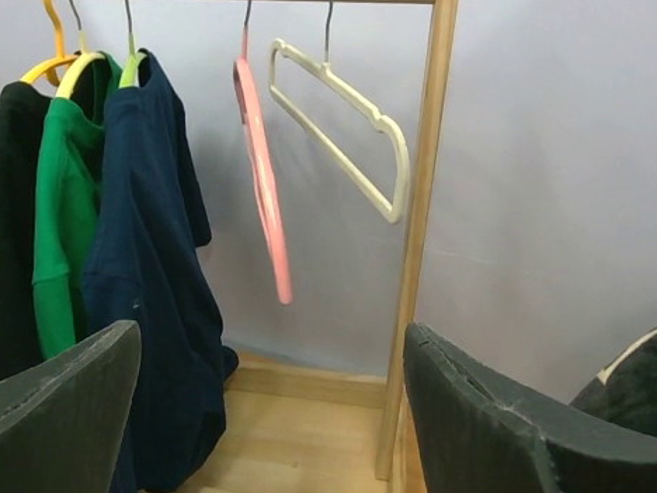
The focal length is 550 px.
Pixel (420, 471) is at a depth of 0.702 meters.
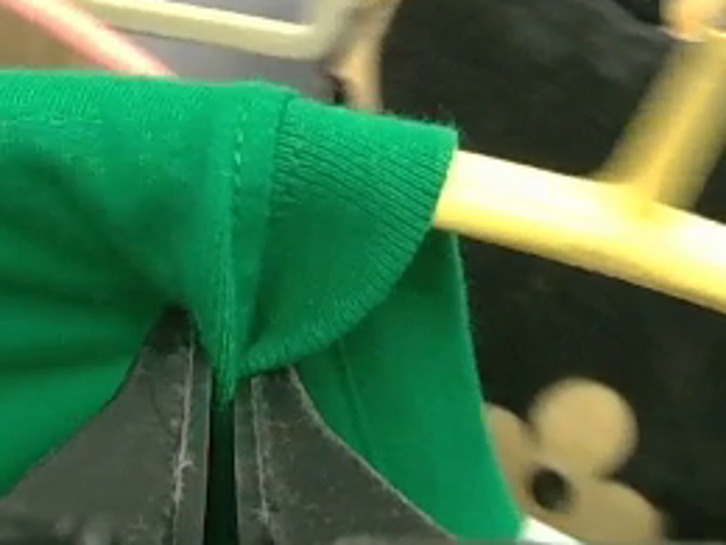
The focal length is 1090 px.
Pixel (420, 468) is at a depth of 0.138 meters.
